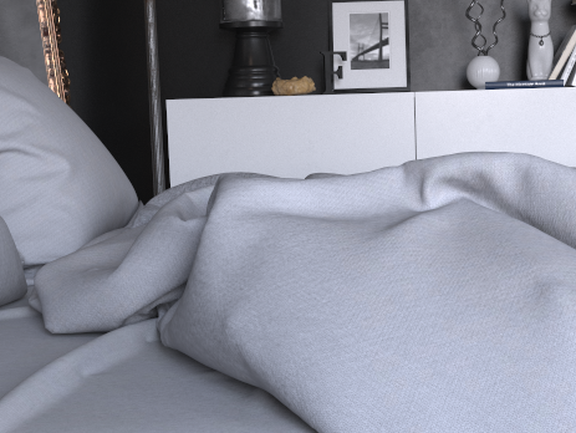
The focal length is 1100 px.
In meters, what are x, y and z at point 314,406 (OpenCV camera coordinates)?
(0.02, 0.17, 1.00)

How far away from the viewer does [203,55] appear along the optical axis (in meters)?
4.78

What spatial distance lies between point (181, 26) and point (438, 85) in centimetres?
113

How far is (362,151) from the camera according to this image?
410 centimetres

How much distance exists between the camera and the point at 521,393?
96 cm

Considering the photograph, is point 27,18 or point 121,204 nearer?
point 121,204

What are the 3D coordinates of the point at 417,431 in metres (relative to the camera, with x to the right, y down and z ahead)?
(0.11, 0.19, 0.96)

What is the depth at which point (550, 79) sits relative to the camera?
4289 millimetres

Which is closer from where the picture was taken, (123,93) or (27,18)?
(27,18)

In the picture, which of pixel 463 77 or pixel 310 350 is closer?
pixel 310 350

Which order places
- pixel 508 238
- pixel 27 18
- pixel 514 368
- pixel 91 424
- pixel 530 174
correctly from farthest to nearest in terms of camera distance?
pixel 27 18, pixel 530 174, pixel 508 238, pixel 91 424, pixel 514 368

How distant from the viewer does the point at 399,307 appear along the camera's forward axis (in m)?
1.06

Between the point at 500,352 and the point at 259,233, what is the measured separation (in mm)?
318

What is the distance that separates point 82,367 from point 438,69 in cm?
362

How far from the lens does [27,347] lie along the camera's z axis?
1429 mm

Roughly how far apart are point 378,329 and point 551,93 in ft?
10.3

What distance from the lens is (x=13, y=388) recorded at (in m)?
1.14

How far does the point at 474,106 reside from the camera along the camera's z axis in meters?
4.05

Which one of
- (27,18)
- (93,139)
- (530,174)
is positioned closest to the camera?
(530,174)

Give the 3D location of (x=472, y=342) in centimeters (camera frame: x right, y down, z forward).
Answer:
(17, 12, 102)

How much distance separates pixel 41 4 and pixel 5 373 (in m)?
3.02

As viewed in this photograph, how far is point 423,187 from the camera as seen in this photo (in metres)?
1.33

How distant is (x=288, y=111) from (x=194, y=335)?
2.97 meters
